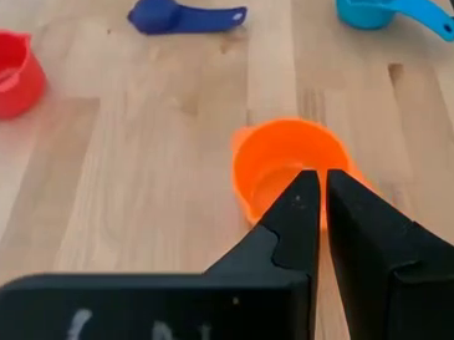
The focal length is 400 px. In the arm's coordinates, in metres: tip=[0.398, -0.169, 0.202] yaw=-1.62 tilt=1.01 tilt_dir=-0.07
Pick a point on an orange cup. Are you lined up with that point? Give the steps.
Orange cup: at (285, 162)
Spot straight below the gripper: (290, 332)
Offset right in the image: about -0.005 m
Offset up in the image: about 0.119 m
Image right, in the arm's axes = (cos(yaw), sin(yaw)) = (cos(-1.62), sin(-1.62)) = (-0.049, -0.999)
Image up, in the arm's axes = (-sin(yaw), cos(yaw)) = (0.999, -0.049)
Move = offset right * image right + offset up * image up = -0.005 * (-0.049, -0.999) + 0.119 * (0.999, -0.049) = (0.119, -0.001) m
Target = tip + move = (0.398, -0.169) + (0.119, -0.001) = (0.517, -0.170) m
Length of the move = sqrt(0.119^2 + (-0.001)^2) = 0.119 m
Lined up (within 0.02 m)? 0.119 >= 0.02, so no
